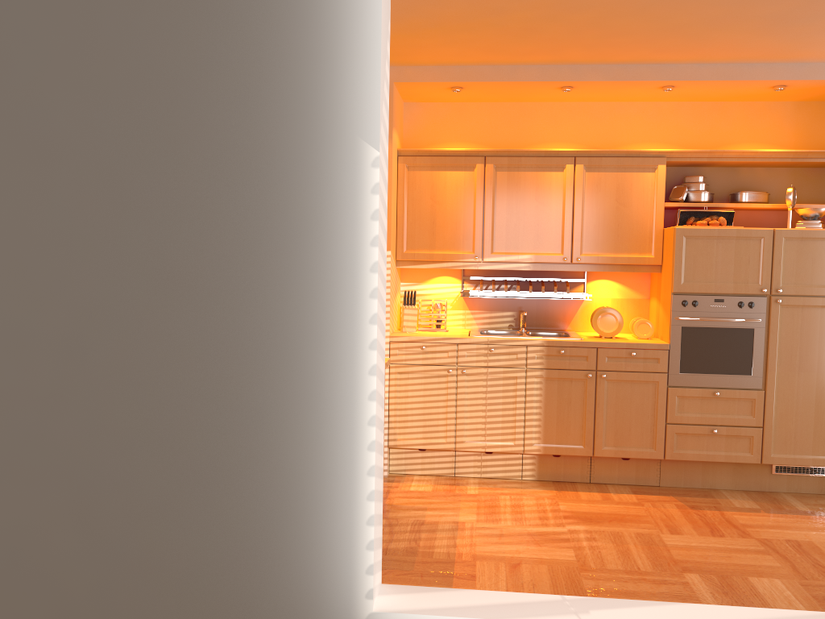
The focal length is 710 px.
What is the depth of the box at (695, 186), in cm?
491.9
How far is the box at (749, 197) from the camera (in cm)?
488.2
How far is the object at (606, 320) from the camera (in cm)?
481.6
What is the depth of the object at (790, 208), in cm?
462.7
